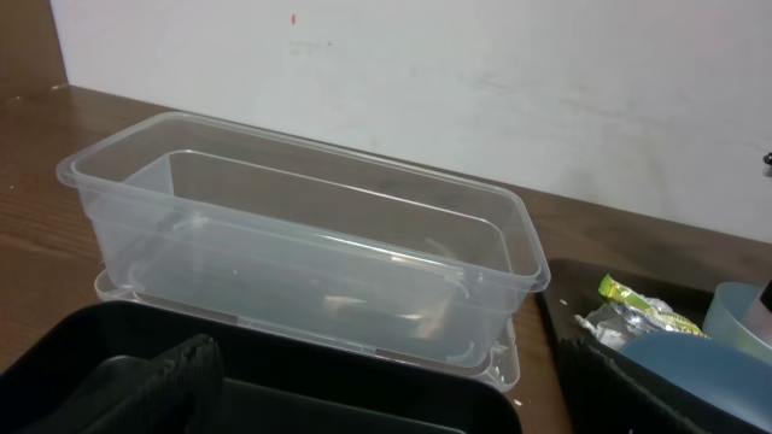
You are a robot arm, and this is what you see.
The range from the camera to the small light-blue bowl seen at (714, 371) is 30.1 cm.
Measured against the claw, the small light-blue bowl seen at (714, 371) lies right.
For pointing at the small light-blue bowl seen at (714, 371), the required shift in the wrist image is down.
